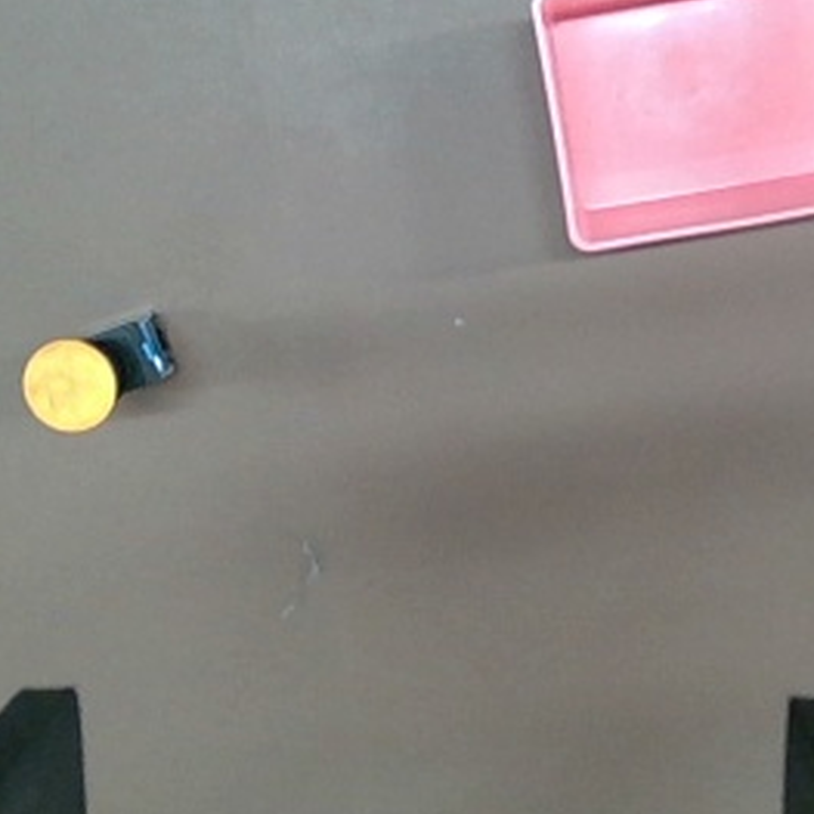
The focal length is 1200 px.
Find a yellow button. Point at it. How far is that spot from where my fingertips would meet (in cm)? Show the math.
Where the fingertips would meet: pixel (445, 728), depth ≈ 16.4 cm
Yellow button: pixel (66, 382), depth ≈ 49.0 cm
Forward = object depth − fingertip depth = 49.0 − 16.4 = 32.6 cm
Right of the fingertips ≈ -17.7 cm
Down from the fingertips ≈ -2.3 cm
Distance = √(forward² + right² + down²) = √(32.6² + (-17.7)² + (-2.3)²) = 37.2 cm
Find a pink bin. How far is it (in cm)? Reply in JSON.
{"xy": [725, 88], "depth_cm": 55.2}
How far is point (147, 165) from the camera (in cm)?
55.5
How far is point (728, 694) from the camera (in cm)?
59.9
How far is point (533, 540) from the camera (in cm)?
58.5
